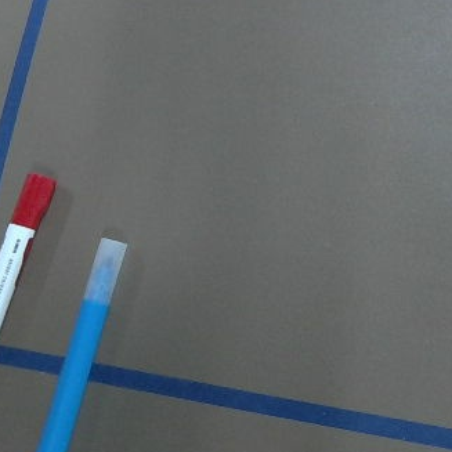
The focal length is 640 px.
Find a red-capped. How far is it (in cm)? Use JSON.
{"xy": [38, 190], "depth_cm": 37.2}
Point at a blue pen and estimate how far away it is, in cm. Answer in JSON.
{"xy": [53, 447], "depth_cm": 33.4}
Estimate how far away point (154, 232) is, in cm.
37.0
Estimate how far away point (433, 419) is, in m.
0.332
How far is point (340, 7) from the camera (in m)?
0.393
